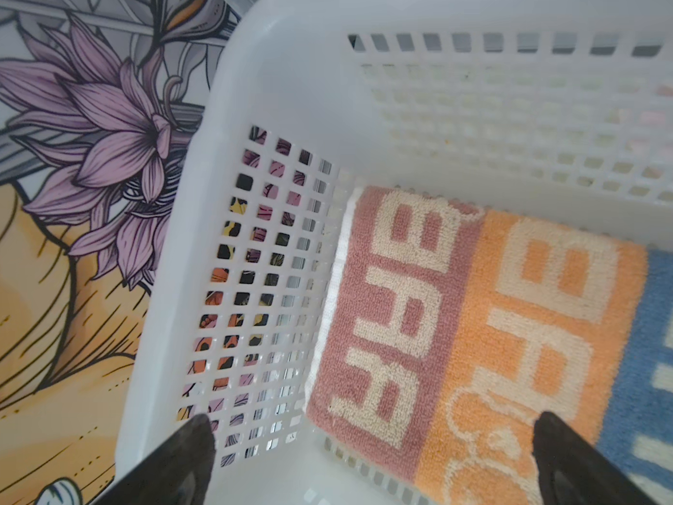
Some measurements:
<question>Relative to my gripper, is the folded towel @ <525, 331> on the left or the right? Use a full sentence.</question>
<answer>To bring the tool in line with the folded towel @ <525, 331>, nudge it right.</answer>
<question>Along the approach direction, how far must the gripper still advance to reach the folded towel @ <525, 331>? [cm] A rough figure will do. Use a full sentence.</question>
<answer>The remaining forward travel before the fingers are even with the folded towel @ <525, 331> is 5 cm.</answer>
